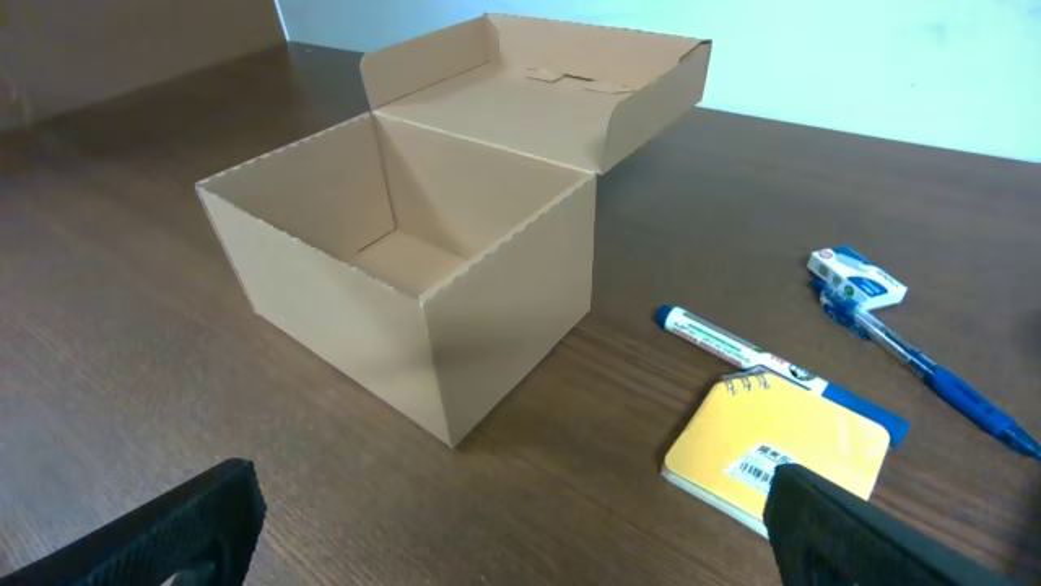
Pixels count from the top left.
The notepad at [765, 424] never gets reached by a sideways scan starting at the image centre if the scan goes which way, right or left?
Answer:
left
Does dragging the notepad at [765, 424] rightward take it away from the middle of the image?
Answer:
yes
